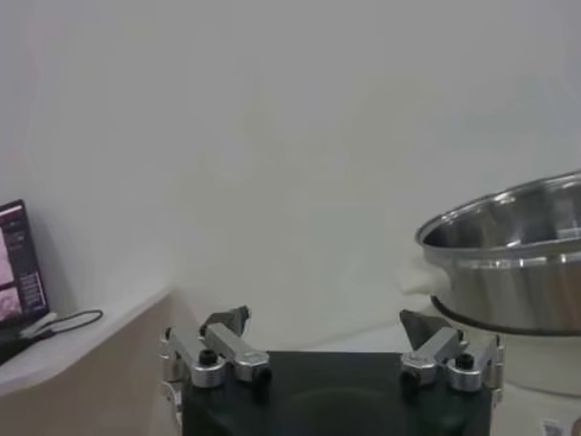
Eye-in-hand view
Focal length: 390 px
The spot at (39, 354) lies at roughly 55 cm from the camera.
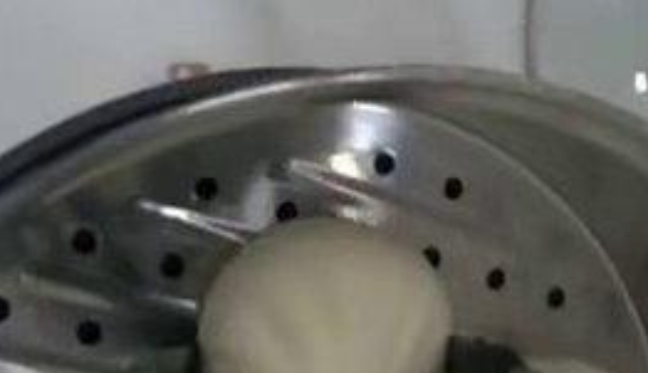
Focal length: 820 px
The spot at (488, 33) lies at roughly 43 cm from the camera.
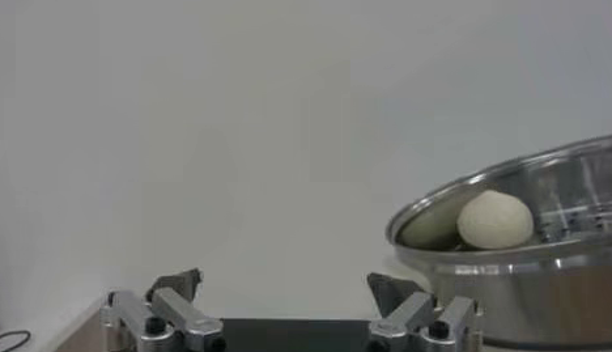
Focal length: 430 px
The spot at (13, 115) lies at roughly 73 cm from the camera.
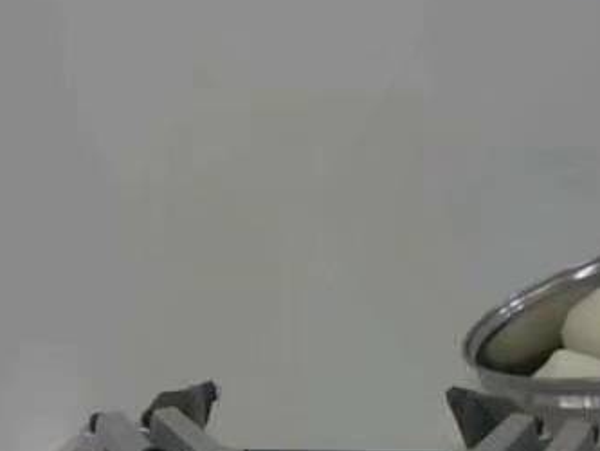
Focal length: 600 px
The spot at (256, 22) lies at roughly 74 cm from the camera.
